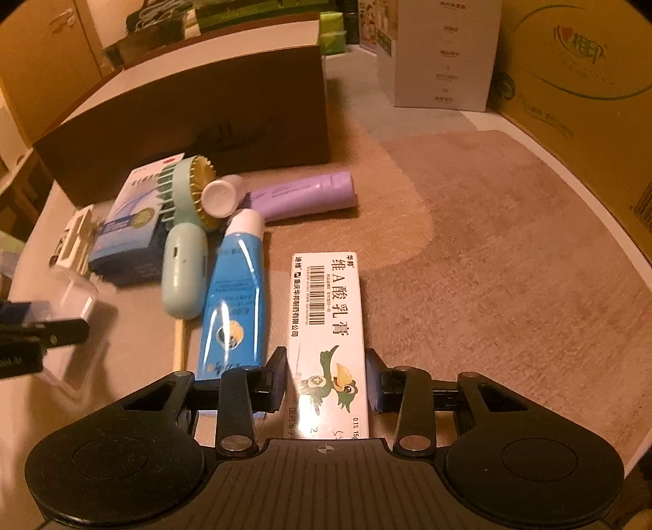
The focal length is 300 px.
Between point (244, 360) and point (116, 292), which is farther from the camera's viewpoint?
point (116, 292)

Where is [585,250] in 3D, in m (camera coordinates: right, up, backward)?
(0.233, 0.029, -0.198)

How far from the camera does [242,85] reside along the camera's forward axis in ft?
0.66

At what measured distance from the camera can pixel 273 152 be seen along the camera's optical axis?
26.4 centimetres

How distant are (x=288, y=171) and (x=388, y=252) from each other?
131 millimetres

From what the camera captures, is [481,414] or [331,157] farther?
[331,157]

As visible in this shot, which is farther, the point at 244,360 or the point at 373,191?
the point at 373,191

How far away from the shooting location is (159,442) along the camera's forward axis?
52mm

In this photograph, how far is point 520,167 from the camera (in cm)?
26.1

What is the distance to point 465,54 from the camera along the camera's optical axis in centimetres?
26.3

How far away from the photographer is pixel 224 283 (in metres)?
0.19

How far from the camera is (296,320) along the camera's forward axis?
0.467ft

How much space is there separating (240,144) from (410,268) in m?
0.19

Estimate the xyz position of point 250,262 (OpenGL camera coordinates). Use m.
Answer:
(-0.049, 0.013, -0.195)

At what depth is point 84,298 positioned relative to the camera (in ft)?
0.57

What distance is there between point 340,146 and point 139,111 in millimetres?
203

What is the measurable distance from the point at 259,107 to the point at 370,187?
0.12 meters

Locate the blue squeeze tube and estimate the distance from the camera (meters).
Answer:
[234,298], 0.189 meters
